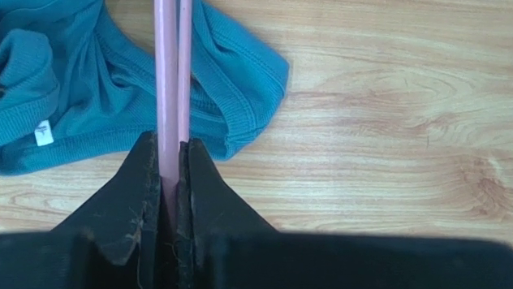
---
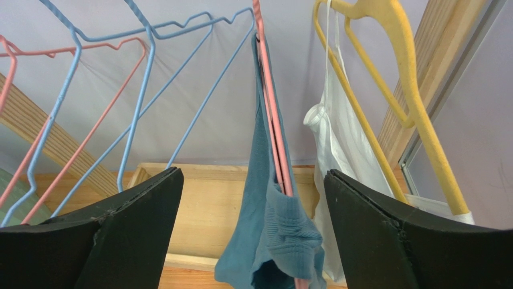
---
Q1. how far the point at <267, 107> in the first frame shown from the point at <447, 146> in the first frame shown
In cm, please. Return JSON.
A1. {"value_cm": 12.1}

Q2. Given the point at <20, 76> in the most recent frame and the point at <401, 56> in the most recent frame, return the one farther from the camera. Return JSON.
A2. {"value": "point at <20, 76> in the most recent frame"}

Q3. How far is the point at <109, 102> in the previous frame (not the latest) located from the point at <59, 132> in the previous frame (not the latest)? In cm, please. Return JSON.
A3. {"value_cm": 3.9}

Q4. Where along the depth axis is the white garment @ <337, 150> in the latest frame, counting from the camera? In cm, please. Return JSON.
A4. {"value_cm": 35.9}

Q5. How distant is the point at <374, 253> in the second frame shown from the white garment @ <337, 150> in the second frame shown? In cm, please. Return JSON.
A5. {"value_cm": 28.2}

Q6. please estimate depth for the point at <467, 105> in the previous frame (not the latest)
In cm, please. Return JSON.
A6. {"value_cm": 36.5}

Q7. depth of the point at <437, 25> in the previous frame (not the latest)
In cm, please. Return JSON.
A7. {"value_cm": 35.7}

